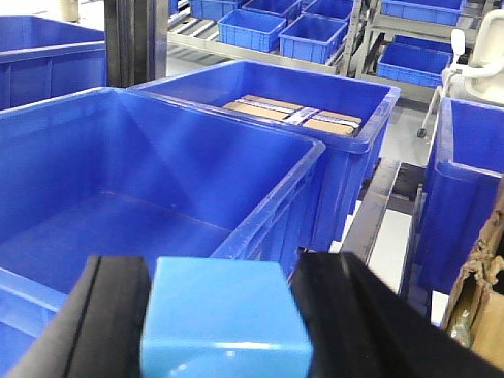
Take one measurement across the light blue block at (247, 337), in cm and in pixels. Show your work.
Real size ≈ 2.8 cm
Edges: (142, 337), (308, 337)
Size in the image = 308 - 142 = 166 px
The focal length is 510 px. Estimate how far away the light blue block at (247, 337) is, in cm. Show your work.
Depth = focal length * real size / size in the image = 510 * 2.8 / 166 = 8.6 cm
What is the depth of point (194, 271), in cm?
10.4
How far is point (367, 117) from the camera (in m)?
1.047
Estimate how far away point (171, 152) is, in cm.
69.8
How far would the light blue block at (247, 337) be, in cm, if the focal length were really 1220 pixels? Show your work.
Depth = focal length * real size / size in the image = 1220 * 2.8 / 166 = 20.6 cm
